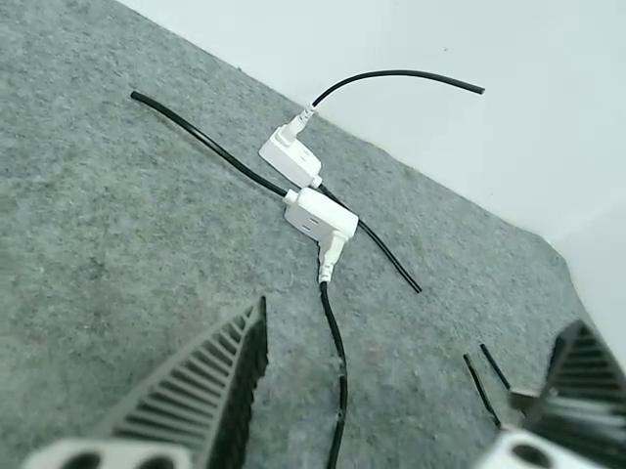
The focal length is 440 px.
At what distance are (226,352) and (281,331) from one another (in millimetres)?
116

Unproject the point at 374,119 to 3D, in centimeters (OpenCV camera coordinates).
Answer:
(5.6, -10.4, 39.1)

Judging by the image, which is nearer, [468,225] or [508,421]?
[508,421]

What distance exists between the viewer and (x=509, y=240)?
0.419m

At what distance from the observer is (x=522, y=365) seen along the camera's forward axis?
0.319 m

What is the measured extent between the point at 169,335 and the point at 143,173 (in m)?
0.085

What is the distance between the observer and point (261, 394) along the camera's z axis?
0.636ft

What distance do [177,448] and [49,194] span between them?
6.11 inches

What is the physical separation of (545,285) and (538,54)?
8.00 inches

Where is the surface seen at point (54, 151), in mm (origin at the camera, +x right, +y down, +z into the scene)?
(-116, -38, 200)

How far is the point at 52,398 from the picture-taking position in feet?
0.497

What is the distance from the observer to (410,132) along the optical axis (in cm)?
40.2

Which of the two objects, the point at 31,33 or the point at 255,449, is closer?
the point at 255,449

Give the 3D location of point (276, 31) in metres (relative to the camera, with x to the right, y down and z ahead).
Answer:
(-0.027, -0.156, 0.335)

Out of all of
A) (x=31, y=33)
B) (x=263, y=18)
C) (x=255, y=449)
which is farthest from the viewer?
(x=263, y=18)

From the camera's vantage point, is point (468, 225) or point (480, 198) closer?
point (468, 225)

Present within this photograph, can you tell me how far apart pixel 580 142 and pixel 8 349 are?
0.464 m

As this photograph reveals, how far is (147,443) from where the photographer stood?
7.6cm

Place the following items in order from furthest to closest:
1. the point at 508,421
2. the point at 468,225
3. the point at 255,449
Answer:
the point at 468,225
the point at 508,421
the point at 255,449

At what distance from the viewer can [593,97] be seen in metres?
0.381

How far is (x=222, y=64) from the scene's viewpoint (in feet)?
0.995

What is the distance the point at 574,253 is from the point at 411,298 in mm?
290

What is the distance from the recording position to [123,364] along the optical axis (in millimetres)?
169
